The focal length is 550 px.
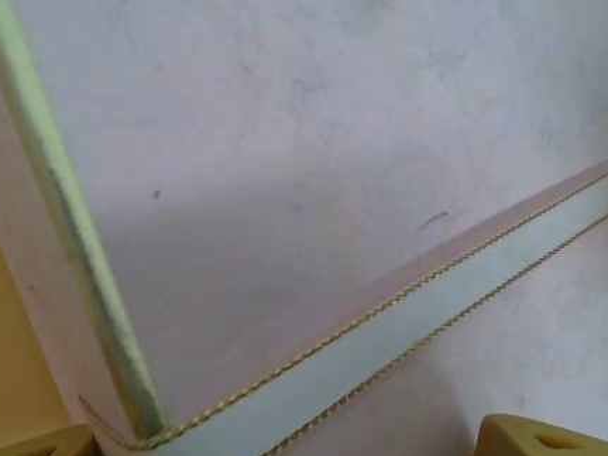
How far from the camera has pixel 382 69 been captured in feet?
0.284

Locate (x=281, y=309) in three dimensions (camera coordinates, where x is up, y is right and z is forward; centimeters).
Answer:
(-1.1, -0.3, 7.3)

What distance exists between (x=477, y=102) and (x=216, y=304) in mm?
61

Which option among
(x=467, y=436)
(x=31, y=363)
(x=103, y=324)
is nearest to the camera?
(x=103, y=324)

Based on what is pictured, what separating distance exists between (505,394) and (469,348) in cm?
1.3

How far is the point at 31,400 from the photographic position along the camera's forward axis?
0.116 metres

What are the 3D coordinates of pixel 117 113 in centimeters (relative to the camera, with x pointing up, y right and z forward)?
(1.3, -2.1, 6.2)

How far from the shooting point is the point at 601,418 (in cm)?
11.5

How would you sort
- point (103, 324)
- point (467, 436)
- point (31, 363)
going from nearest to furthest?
point (103, 324) → point (467, 436) → point (31, 363)

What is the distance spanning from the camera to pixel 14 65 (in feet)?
0.188

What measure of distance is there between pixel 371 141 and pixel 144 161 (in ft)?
0.117

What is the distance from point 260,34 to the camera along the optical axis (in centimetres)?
7.4

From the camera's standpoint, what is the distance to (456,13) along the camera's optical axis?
98 millimetres

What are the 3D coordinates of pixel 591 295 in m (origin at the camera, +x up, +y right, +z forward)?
(-0.014, 0.060, 0.115)

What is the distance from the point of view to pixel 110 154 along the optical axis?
0.062 meters

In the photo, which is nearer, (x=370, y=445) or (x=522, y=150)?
(x=370, y=445)

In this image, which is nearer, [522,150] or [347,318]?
[347,318]

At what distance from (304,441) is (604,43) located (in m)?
0.113

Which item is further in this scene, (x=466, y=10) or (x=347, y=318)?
(x=466, y=10)

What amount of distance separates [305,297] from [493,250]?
40 millimetres

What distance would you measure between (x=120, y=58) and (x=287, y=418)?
1.92 inches

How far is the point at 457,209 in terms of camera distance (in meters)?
0.094

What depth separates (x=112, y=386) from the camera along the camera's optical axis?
6.2 centimetres
